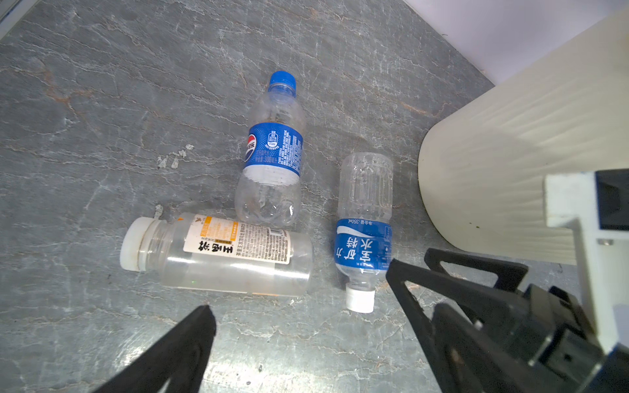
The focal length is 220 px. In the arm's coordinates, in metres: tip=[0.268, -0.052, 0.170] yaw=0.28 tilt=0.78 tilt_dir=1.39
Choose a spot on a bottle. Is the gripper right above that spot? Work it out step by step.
Bottle: at (267, 202)
Spot straight below the gripper: (265, 282)
Gap right in the picture: about -0.003 m
Gap up in the picture: about 0.064 m
Picture right, in the arm's axes = (cos(yaw), sin(yaw)) = (cos(0.28), sin(0.28)) = (0.961, 0.276)
Picture up, in the arm's axes = (-sin(yaw), cos(yaw)) = (-0.276, 0.961)
Move = gap right * picture right + gap up * picture up = -0.003 * (0.961, 0.276) + 0.064 * (-0.276, 0.961) = (-0.021, 0.061) m
Goal = tip + move = (0.268, -0.052) + (-0.021, 0.061) = (0.247, 0.009) m
Distance to move = sqrt((-0.021)^2 + 0.061^2) = 0.065 m
Lined up (within 0.02 m)? 0.065 >= 0.02, so no
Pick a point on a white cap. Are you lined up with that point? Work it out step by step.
White cap: at (359, 299)
Spot straight below the gripper: (265, 282)
Gap right in the picture: about 0.100 m
Gap up in the picture: about -0.022 m
Picture right, in the arm's axes = (cos(yaw), sin(yaw)) = (cos(0.28), sin(0.28)) = (0.961, 0.276)
Picture up, in the arm's axes = (-sin(yaw), cos(yaw)) = (-0.276, 0.961)
Move = gap right * picture right + gap up * picture up = 0.100 * (0.961, 0.276) + (-0.022) * (-0.276, 0.961) = (0.102, 0.006) m
Goal = tip + move = (0.268, -0.052) + (0.102, 0.006) = (0.370, -0.046) m
Distance to move = sqrt(0.102^2 + 0.006^2) = 0.102 m
Lined up (within 0.02 m)? 0.102 >= 0.02, so no
